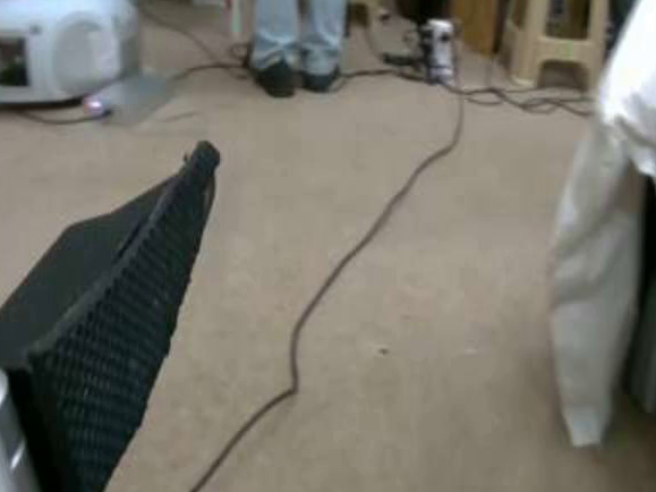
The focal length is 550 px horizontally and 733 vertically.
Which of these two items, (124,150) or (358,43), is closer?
(124,150)

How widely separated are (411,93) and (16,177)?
1.096 metres

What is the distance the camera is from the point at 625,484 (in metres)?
0.624

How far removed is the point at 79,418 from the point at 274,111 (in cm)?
154.8

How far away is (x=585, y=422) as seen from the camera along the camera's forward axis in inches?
26.31

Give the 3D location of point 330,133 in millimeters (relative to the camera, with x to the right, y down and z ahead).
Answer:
(11, -228, 1492)

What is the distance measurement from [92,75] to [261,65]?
1.471 ft

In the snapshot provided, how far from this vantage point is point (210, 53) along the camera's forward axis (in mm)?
1984

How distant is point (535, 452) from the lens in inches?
26.59

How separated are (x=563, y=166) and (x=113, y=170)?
108.6 cm

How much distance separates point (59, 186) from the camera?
1215 millimetres

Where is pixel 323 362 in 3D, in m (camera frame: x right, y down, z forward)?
(-0.002, 0.126, 0.823)

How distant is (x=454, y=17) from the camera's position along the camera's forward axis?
7.767ft

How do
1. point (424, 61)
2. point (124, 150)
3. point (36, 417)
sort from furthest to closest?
point (424, 61), point (124, 150), point (36, 417)

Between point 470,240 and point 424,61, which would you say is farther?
point 424,61

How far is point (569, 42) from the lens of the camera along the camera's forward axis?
1.866 meters

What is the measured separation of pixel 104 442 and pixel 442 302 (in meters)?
0.877

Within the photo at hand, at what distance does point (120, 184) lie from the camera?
1225 millimetres

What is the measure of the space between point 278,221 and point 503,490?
2.052ft

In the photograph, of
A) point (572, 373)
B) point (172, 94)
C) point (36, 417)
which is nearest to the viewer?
point (36, 417)

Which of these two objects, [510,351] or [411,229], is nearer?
[510,351]

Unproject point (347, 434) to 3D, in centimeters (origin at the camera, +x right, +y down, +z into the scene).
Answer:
(2.8, 17.8, 71.7)

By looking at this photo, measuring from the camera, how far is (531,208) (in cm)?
119.0
